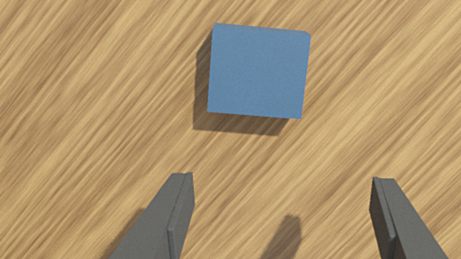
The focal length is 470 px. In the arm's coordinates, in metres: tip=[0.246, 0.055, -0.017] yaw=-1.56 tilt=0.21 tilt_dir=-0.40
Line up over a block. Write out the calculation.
Block: at (258, 71)
Spot straight below the gripper: (273, 143)
Offset right in the picture: about -0.009 m
Offset up in the picture: about 0.038 m
Picture right, in the arm's axes = (cos(yaw), sin(yaw)) = (cos(-1.56), sin(-1.56)) = (0.011, -1.000)
Picture up, in the arm's axes = (-sin(yaw), cos(yaw)) = (1.000, 0.011)
Move = offset right * picture right + offset up * picture up = -0.009 * (0.011, -1.000) + 0.038 * (1.000, 0.011) = (0.038, 0.009) m
Target = tip + move = (0.246, 0.055) + (0.038, 0.009) = (0.284, 0.064) m
Distance to move = sqrt(0.038^2 + 0.009^2) = 0.039 m
Lined up before the move (within 0.02 m)? 0.039 >= 0.02, so no
